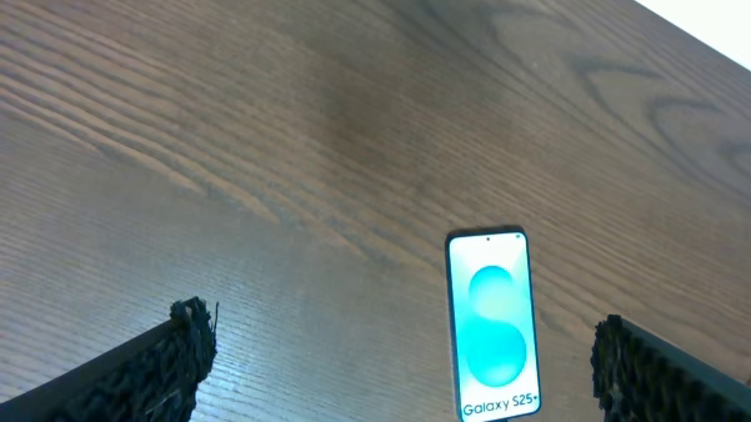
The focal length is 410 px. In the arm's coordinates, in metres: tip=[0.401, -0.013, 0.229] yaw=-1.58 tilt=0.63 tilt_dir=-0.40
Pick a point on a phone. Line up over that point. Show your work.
Phone: pixel (490, 282)
Spot straight below the gripper: (320, 275)
Error right in the image ≈ 0.143 m
Error up in the image ≈ -0.007 m
Image right, in the arm's axes = (cos(yaw), sin(yaw)) = (cos(-1.58), sin(-1.58)) = (-0.009, -1.000)
Image up, in the arm's axes = (-sin(yaw), cos(yaw)) = (1.000, -0.009)
Move = error right · image right + error up · image up = 0.143 · (-0.009, -1.000) + (-0.007) · (1.000, -0.009) = (-0.008, -0.143) m
Goal = tip + move = (0.401, -0.013) + (-0.008, -0.143) = (0.393, -0.156) m
Distance to move = √((-0.008)² + (-0.143)²) = 0.143 m
Lined up already (within 0.02 m)? 0.143 ≥ 0.02, so no
